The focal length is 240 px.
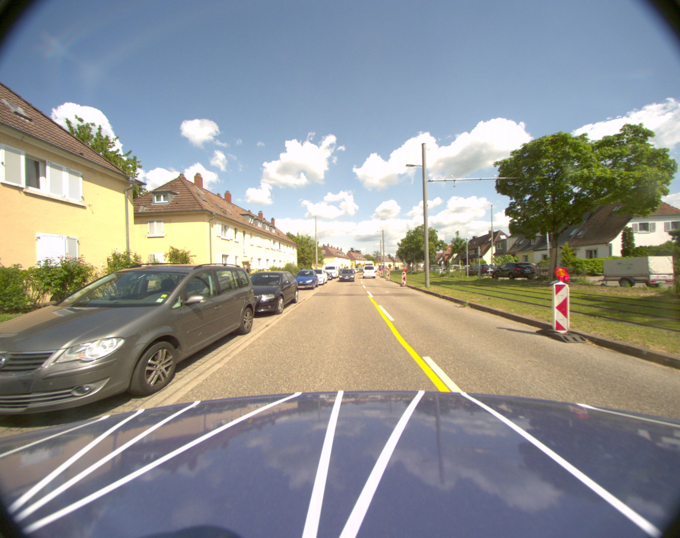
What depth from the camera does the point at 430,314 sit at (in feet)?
26.6

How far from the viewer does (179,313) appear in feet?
11.5

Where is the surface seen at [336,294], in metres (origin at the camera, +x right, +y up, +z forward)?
(-0.32, -1.43, 14.72)

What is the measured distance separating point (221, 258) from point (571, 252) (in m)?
42.2

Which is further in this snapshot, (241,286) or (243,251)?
(243,251)

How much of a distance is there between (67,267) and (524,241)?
174 feet

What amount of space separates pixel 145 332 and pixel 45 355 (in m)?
0.78

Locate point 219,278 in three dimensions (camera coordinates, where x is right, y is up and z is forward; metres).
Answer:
(-2.41, -0.12, 4.73)

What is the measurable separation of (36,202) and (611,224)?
4605 cm

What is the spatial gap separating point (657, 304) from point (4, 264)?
22406 millimetres

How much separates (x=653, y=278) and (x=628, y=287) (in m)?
1.62

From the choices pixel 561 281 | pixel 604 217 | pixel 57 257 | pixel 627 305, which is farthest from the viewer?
pixel 604 217

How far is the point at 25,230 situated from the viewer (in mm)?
8581

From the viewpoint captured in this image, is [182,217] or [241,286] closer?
[241,286]

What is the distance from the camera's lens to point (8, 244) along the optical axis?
8139 millimetres

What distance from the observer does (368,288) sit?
17.6m

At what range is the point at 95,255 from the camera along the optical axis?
11.0 metres

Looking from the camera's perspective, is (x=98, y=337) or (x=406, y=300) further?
(x=406, y=300)

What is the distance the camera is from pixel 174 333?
3341 mm

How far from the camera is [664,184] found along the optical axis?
1260 centimetres

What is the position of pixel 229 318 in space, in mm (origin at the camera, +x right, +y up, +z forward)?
(-2240, -932, 4770)

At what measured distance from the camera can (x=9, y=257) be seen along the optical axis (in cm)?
814

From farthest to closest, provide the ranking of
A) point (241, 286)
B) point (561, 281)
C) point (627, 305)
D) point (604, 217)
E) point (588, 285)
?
1. point (604, 217)
2. point (561, 281)
3. point (588, 285)
4. point (627, 305)
5. point (241, 286)
